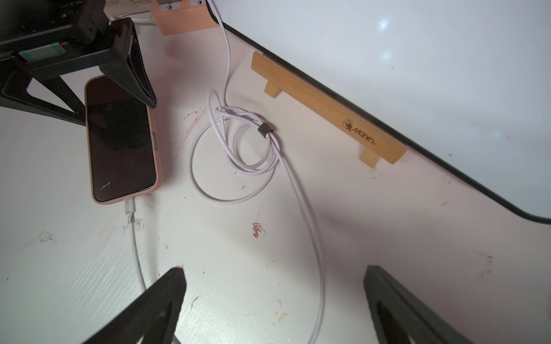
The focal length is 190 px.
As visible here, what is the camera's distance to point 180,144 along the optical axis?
261 millimetres

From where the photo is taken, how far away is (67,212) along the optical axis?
0.238 metres

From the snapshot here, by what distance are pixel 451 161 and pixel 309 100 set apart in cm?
14.2

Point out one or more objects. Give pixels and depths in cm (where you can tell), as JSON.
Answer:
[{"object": "wooden stand", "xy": [325, 107], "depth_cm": 20.3}, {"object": "charging cable", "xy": [238, 143]}, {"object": "pink power strip", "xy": [184, 15], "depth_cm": 31.7}]

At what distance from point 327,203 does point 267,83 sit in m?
0.172

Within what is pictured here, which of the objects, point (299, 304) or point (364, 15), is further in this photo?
point (299, 304)

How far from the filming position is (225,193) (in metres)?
0.234

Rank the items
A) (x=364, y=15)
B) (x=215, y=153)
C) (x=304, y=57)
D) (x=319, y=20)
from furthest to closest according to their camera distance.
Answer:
(x=215, y=153), (x=304, y=57), (x=319, y=20), (x=364, y=15)

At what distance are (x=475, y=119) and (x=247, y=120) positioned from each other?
222mm

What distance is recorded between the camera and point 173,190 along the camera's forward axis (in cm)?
23.9

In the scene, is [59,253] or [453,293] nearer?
[453,293]

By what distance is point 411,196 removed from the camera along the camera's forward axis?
221 mm

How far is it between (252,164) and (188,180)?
83mm

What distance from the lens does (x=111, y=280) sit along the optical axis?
0.682 ft

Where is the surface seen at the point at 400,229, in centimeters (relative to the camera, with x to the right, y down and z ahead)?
(14.0, 6.0, 21.0)

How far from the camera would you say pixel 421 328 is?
0.061m

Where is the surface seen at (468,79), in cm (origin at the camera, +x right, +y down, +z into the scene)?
(14.8, -6.3, 14.5)

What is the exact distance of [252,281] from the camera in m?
0.199
